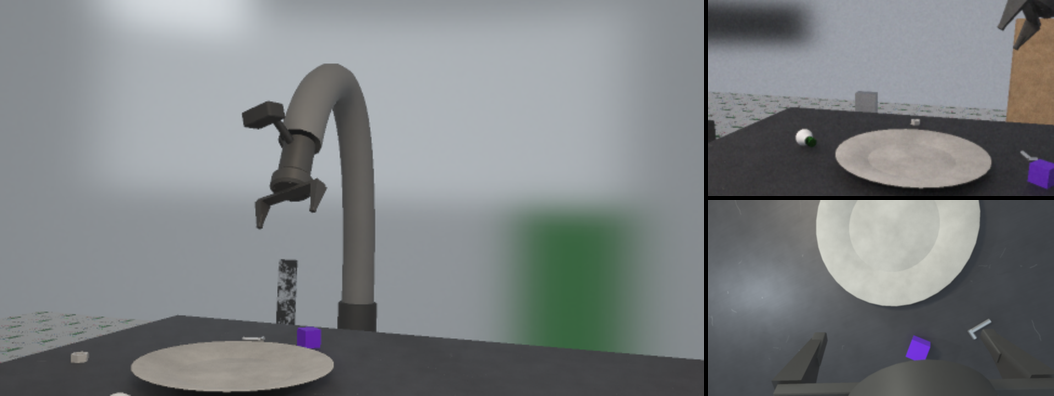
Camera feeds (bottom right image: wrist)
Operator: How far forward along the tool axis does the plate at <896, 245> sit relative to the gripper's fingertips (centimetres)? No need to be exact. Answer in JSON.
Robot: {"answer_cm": 22}
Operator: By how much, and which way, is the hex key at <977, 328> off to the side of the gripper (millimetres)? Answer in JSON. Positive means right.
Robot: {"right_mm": 131}
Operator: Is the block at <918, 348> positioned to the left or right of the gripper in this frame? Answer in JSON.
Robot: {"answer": "right"}
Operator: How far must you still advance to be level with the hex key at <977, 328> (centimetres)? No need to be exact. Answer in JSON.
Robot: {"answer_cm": 14}
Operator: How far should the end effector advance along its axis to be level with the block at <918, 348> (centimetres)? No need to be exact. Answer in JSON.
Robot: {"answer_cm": 12}
